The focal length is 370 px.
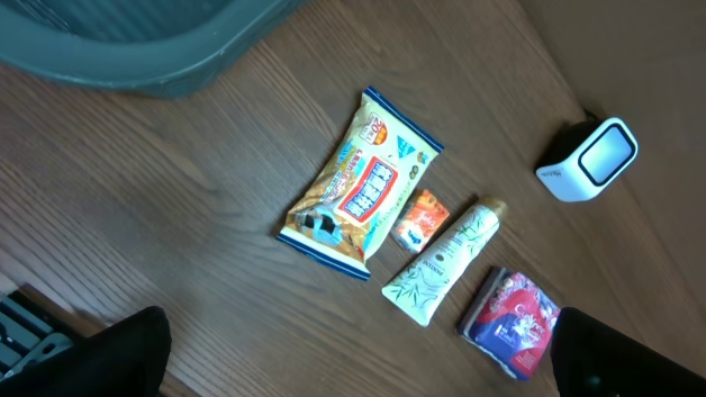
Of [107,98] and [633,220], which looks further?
[633,220]

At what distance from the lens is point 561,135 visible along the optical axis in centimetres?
62.3

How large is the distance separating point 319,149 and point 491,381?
1.522ft

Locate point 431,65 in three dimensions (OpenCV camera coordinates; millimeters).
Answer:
(113, -191, 525)

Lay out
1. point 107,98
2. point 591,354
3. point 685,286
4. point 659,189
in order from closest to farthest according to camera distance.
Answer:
1. point 591,354
2. point 107,98
3. point 659,189
4. point 685,286

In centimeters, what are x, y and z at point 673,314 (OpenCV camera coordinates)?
(68.2, 24.6, 76.4)

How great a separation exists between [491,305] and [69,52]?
53.0 centimetres

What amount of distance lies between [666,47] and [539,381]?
21.64 inches

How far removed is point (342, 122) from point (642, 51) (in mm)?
442

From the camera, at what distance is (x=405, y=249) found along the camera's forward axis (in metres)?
0.52

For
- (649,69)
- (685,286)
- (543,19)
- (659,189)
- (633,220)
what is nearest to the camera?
(649,69)

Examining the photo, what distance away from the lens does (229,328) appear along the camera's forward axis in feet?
1.43

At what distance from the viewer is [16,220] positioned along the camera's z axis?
356mm

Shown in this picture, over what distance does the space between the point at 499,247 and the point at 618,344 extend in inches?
21.48

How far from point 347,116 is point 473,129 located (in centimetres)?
20.6

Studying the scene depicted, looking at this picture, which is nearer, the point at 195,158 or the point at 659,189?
the point at 195,158

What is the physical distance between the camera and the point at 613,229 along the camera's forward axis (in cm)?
68.4

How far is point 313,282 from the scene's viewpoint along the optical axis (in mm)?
471

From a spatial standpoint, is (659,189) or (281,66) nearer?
(281,66)

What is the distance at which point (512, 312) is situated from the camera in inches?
20.38

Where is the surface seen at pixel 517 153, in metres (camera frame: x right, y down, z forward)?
(0.268, -0.073, 0.590)

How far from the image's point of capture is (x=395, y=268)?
51.3 cm

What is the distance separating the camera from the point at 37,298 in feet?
1.20
